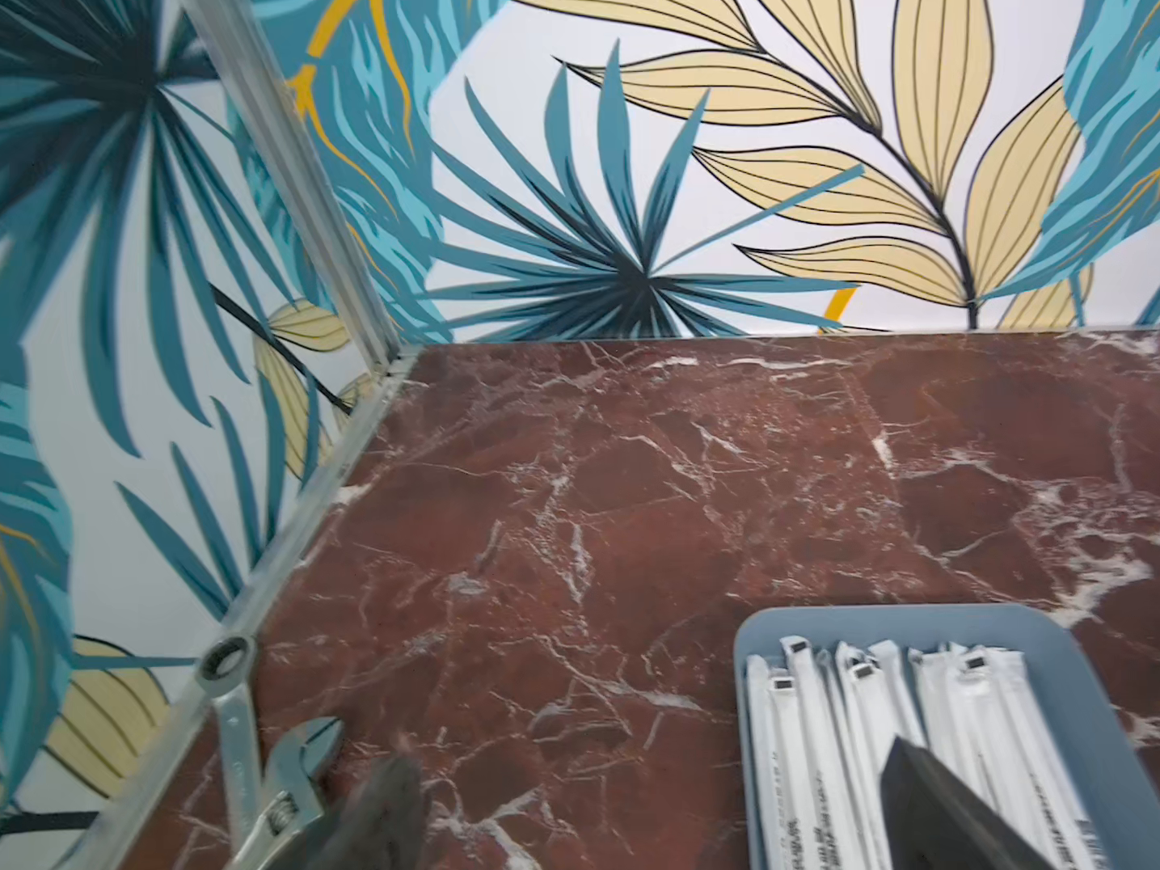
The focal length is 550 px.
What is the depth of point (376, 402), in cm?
55.4
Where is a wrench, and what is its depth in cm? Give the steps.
Pixel: (227, 663)
Endpoints: (225, 638), (233, 851)
Apparent size = √((233 − 225)² + (851 − 638)²) = 213 px
Actual size ≈ 13.1 cm
Depth = focal length × actual size / apparent size = 550 × 13.1 / 213 = 33.8 cm
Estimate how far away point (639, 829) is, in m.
0.28
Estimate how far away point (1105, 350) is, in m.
0.52
